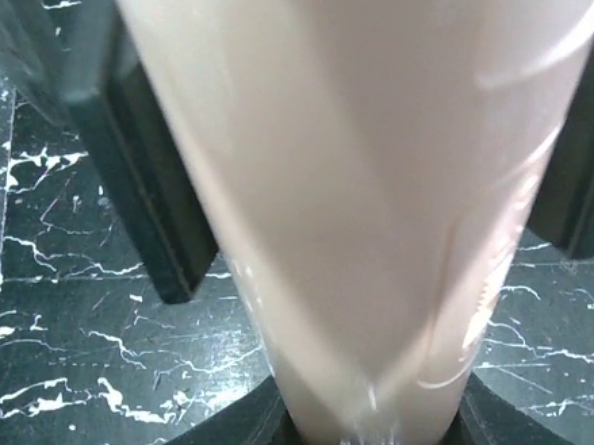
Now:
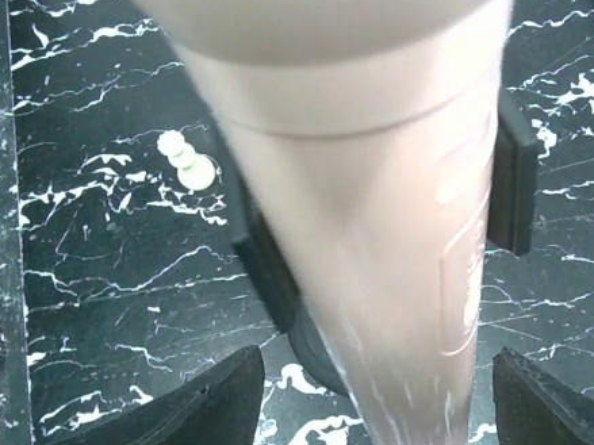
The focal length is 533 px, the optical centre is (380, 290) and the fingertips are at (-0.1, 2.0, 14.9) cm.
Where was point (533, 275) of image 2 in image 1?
[554, 320]
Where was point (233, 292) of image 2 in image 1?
[223, 292]
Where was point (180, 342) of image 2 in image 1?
[159, 338]
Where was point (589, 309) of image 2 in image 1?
out of view
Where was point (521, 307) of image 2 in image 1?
[535, 354]
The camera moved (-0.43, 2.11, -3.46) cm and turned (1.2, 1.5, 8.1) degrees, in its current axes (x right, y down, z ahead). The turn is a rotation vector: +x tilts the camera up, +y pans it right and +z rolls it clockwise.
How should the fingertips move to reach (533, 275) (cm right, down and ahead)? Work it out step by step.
Match in image 1: (554, 320)
Lens distortion: small
With the camera's turn undone = (554, 320) rotated by (-1.2, -1.5, -8.1) degrees = (542, 307)
Shift in y = 307 − 275 = 32 px
Pixels from centre = 307 − 290 = 17 px
Depth = (focal length × move down − pixels from centre × move ahead) ÷ shift = (533 × 2.11 − 17 × (-3.46)) ÷ 32 = (1124.63 − (-58.82)) ÷ 32 = 1183.45 ÷ 32 = 37.0 cm
Right of the camera = (x − centre x) × depth ÷ focal length = (533 − 380) × 37.0 ÷ 533 = 10.6 cm
Down from the camera = (y − centre y) × depth ÷ focal length = (275 − 290) × 37.0 ÷ 533 = -1.0 cm
Offset = (right, down, depth) − fingertips = (10.6, -1.0, 37.0) − (-0.1, 2.0, 14.9) = (10.7, -3.0, 22.1) cm
Would closing now pinch that exact spot? no
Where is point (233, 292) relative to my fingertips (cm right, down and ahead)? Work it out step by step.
Match in image 1: (223, 292)
Lens distortion: small
With the camera's turn undone = (223, 292) rotated by (-1.2, -1.5, -8.1) degrees = (210, 326)
Shift in y = 326 − 292 = 34 px
Pixels from centre = 326 − 290 = 36 px
Depth = (focal length × move down − pixels from centre × move ahead) ÷ shift = (533 × 2.11 − 36 × (-3.46)) ÷ 34 = (1124.63 − (-124.56)) ÷ 34 = 1249.19 ÷ 34 = 36.7 cm
Right of the camera = (x − centre x) × depth ÷ focal length = (233 − 380) × 36.7 ÷ 533 = -10.1 cm
Down from the camera = (y − centre y) × depth ÷ focal length = (292 − 290) × 36.7 ÷ 533 = 0.1 cm
Offset = (right, down, depth) − fingertips = (-10.1, 0.1, 36.7) − (-0.1, 2.0, 14.9) = (-10.0, -1.9, 21.8) cm
Would closing now pinch that exact spot? no
